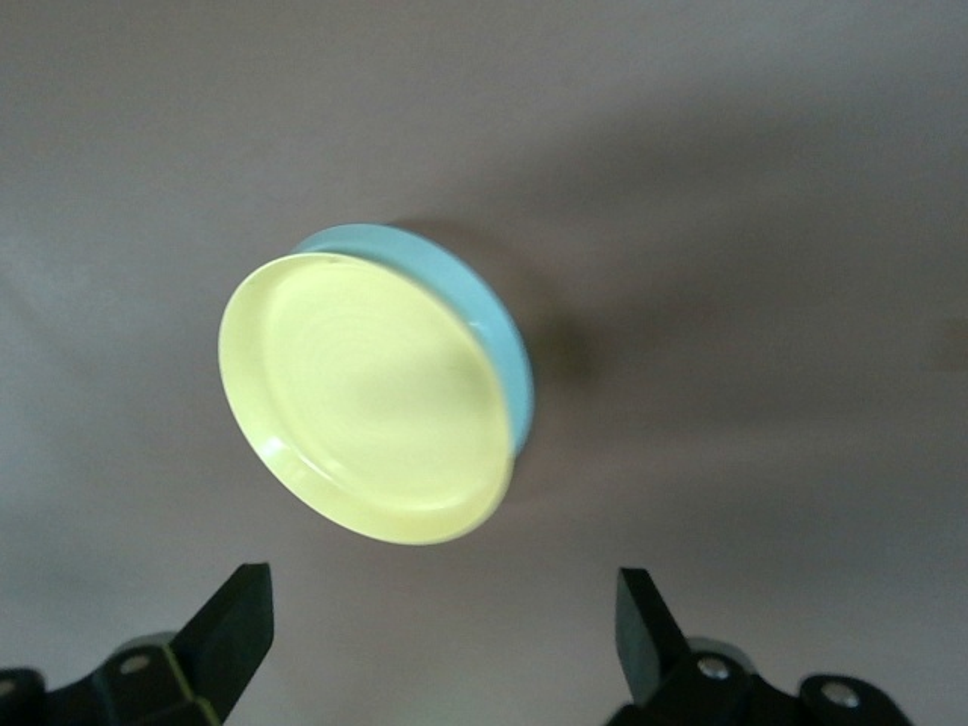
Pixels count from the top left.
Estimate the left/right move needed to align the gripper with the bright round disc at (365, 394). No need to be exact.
6 cm to the left.
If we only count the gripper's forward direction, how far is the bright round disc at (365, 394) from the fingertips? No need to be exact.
17 cm.
